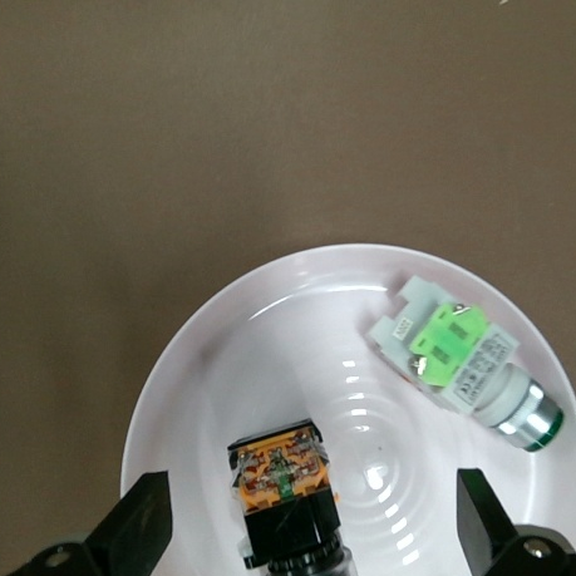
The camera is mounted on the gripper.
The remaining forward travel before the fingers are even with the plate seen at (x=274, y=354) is 1.8in.
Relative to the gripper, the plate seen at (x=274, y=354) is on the left.
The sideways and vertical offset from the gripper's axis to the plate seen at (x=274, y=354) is 0.7in left and 1.3in up.
